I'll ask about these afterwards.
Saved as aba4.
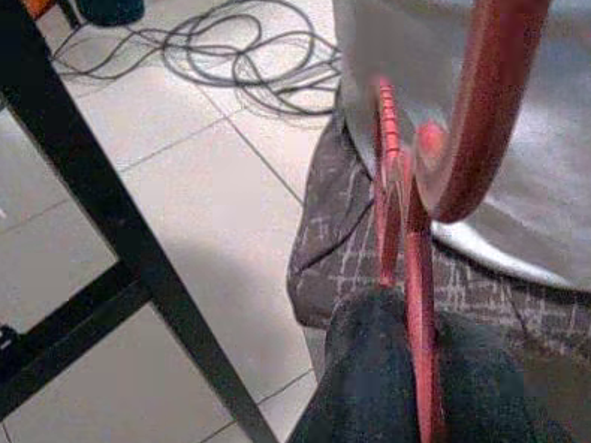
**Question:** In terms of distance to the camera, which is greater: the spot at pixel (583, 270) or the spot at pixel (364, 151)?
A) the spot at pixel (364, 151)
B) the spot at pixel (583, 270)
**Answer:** A)

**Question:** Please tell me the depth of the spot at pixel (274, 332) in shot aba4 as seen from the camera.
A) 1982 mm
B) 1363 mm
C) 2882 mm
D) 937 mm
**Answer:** D)

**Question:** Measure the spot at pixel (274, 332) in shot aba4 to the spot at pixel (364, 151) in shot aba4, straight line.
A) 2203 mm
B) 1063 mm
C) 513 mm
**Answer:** C)

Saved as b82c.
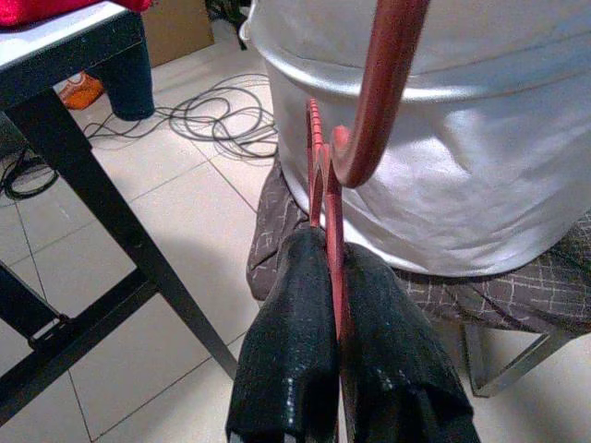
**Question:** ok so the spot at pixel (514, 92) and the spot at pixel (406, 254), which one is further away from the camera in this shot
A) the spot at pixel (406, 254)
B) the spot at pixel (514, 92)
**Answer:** A)

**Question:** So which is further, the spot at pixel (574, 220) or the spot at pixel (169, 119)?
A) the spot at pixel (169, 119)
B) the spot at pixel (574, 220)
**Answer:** A)

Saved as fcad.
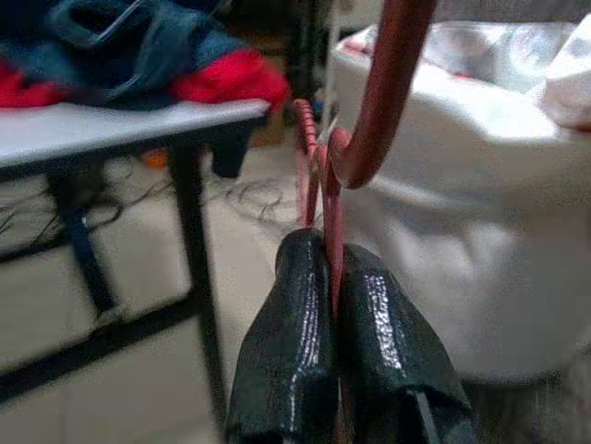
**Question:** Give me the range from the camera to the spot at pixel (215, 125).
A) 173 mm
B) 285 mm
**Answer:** B)

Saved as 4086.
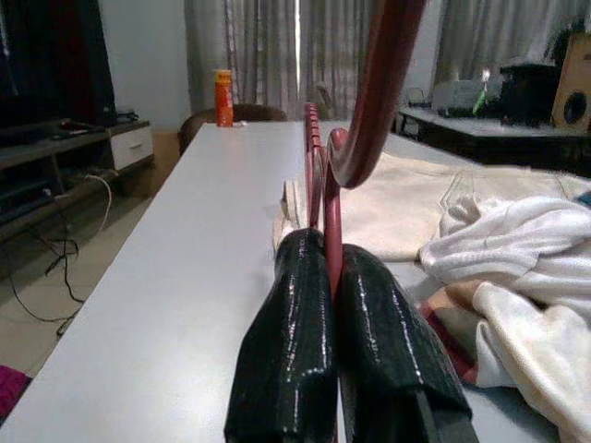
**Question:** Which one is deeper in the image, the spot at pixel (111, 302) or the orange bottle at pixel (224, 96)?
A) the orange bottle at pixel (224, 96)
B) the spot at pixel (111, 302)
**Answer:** A)

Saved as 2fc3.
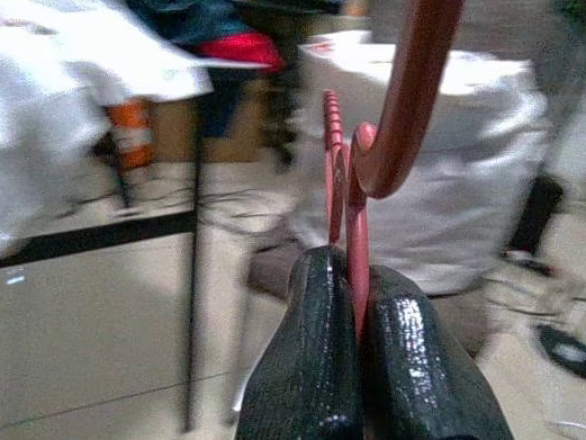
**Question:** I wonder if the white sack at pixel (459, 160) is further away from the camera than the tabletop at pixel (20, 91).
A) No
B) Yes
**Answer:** B)

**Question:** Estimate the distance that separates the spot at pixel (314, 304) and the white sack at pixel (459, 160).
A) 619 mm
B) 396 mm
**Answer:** A)

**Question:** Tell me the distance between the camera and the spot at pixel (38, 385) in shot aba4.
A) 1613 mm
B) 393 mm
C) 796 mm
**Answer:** B)

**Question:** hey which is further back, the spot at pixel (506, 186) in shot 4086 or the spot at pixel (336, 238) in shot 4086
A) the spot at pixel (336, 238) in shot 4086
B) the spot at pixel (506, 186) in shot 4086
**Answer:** B)

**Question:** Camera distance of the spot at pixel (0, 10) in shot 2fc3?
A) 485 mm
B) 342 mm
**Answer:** A)

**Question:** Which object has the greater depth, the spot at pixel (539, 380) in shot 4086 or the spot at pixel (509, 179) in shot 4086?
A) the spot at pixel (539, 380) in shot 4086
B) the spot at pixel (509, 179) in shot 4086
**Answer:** B)

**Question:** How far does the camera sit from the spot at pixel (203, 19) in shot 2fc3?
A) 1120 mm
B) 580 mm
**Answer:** B)

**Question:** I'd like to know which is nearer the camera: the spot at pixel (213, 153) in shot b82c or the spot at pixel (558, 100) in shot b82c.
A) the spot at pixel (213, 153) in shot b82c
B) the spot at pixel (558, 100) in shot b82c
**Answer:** B)

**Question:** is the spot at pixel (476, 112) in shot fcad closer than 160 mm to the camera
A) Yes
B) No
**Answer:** B)

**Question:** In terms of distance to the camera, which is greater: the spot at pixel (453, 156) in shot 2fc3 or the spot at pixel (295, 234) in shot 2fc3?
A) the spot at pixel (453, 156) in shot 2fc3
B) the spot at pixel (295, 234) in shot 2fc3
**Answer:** B)

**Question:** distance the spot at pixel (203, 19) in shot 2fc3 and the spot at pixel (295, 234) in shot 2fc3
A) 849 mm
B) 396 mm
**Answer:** B)

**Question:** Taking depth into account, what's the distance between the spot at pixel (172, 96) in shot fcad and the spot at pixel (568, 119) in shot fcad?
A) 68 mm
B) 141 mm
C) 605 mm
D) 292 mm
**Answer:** D)

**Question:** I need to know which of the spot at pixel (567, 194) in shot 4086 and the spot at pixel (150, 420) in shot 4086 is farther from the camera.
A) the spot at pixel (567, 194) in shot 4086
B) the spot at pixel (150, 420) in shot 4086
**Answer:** A)

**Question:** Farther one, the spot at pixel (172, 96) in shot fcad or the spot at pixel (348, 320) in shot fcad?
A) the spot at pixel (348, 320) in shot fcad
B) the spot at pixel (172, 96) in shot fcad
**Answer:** B)

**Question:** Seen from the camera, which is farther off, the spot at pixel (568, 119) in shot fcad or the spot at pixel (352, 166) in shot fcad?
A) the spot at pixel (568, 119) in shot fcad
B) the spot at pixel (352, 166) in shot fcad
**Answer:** A)

